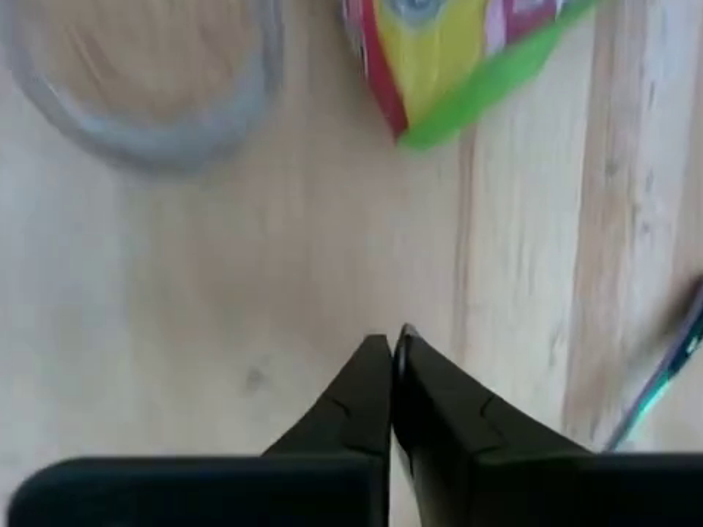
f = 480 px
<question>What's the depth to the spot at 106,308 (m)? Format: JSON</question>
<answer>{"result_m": 0.115}</answer>
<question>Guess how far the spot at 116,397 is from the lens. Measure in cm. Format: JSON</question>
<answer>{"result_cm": 11.8}</answer>
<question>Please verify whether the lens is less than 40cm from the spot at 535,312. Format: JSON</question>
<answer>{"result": true}</answer>
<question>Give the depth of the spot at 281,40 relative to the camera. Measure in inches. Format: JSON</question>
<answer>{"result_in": 4.7}</answer>
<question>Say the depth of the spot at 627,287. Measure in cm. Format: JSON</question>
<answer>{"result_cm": 16.8}</answer>
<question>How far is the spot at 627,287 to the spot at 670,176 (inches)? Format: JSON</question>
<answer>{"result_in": 1.6}</answer>
